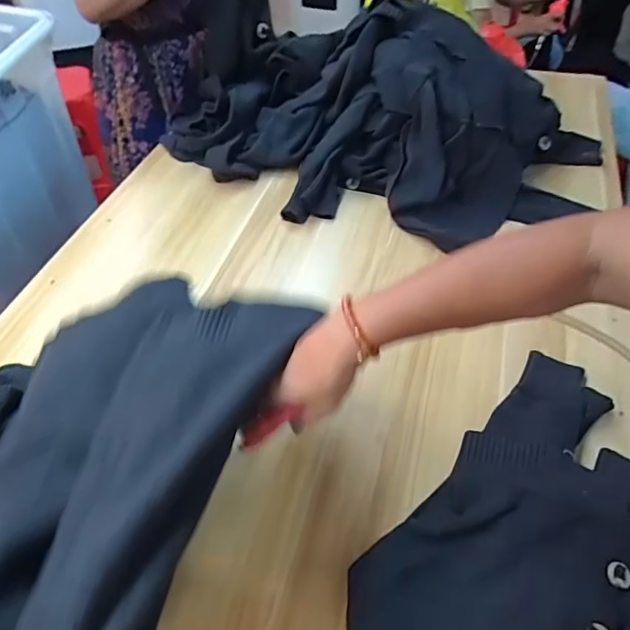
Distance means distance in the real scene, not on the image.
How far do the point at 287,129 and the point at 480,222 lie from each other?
0.441 meters

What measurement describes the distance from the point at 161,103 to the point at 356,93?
478mm

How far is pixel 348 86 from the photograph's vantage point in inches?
40.36

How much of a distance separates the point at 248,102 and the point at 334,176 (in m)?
0.242

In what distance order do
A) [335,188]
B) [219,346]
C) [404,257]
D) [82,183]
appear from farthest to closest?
1. [82,183]
2. [335,188]
3. [404,257]
4. [219,346]

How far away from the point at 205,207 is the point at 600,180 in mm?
860

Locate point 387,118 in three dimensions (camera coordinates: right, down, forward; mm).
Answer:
(138, -379, 1003)

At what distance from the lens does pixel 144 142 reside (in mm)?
1231

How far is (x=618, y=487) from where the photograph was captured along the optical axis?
611 mm

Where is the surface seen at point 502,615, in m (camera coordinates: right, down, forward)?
(0.187, 0.301, 0.494)

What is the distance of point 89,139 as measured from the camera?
1.965 m

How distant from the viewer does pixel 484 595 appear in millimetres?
505

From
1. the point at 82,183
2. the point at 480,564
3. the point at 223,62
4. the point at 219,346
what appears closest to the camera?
the point at 219,346

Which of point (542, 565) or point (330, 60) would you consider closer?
point (542, 565)

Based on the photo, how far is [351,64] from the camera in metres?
1.047

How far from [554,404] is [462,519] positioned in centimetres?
23.3

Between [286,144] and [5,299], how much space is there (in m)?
0.952

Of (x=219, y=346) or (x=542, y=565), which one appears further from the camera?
(x=542, y=565)

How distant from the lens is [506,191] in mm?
1055

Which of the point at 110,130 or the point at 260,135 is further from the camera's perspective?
the point at 110,130

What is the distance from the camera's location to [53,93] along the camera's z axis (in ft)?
4.537

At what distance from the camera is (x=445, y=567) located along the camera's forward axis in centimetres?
52.2

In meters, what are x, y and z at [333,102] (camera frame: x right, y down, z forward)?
(0.035, -0.424, 1.032)
